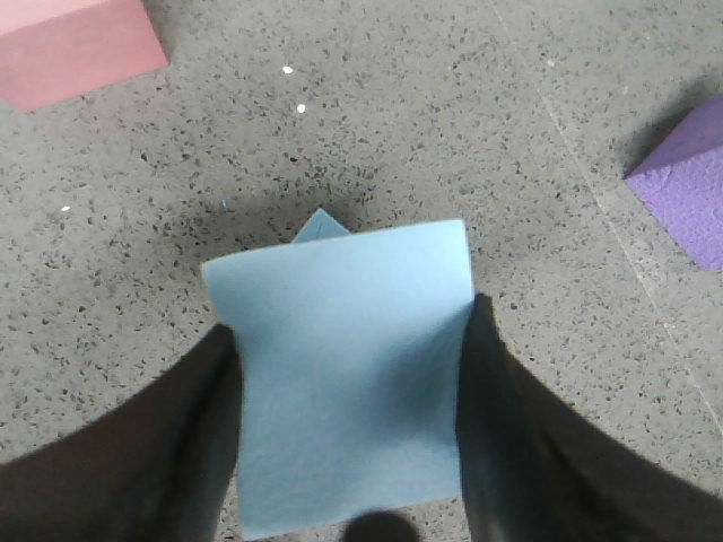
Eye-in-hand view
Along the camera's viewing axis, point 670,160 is 24.0 cm out.
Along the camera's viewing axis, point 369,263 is 11.7 cm out.
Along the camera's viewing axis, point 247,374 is 11.5 cm out.
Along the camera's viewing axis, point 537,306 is 25.6 cm out.
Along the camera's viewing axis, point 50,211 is 22.2 cm out.
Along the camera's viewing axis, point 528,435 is 8.4 cm out.
